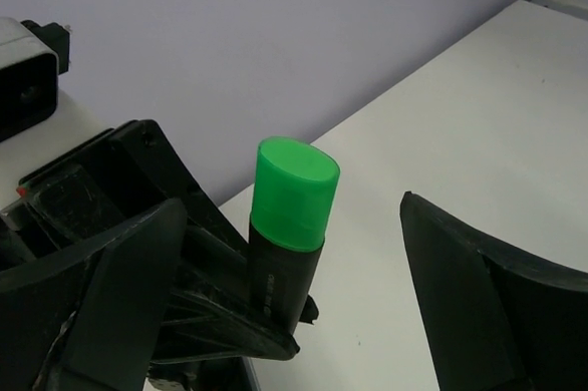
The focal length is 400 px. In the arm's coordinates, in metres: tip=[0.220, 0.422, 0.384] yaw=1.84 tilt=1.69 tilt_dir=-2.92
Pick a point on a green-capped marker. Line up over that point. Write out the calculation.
Green-capped marker: pixel (296, 175)
Where the gripper would land: below the picture
Error right in the picture ≈ 0.014 m
Error up in the picture ≈ -0.015 m (as if seen from straight overhead; perspective puts the point's pixel above the landing spot)
Picture right, in the arm's axes = (cos(yaw), sin(yaw)) = (cos(1.84), sin(1.84)) = (-0.266, 0.964)
Picture up, in the arm's axes = (-sin(yaw), cos(yaw)) = (-0.964, -0.266)
Move = error right × picture right + error up × picture up = 0.014 × (-0.266, 0.964) + (-0.015) × (-0.964, -0.266) = (0.011, 0.017) m
Goal = tip + move = (0.220, 0.422) + (0.011, 0.017) = (0.231, 0.439) m
Distance to move = √(0.011² + 0.017²) = 0.02025 m
Lined up before moving (within 0.02 m)? 0.02025 ≥ 0.02, so no
